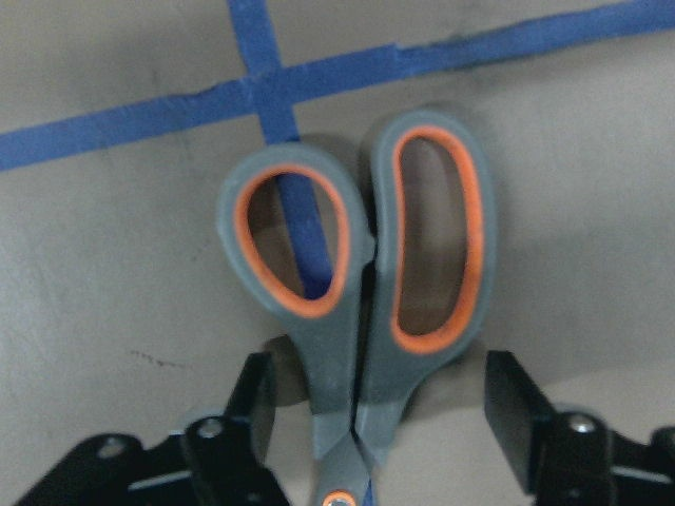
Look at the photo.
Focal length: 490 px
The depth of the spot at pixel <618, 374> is 15.8 cm.
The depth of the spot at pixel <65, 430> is 15.1 cm.
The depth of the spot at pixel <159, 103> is 13.7 cm.
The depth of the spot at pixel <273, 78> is 13.8 cm.
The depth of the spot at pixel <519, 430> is 12.2 cm.
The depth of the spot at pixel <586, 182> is 14.7 cm.
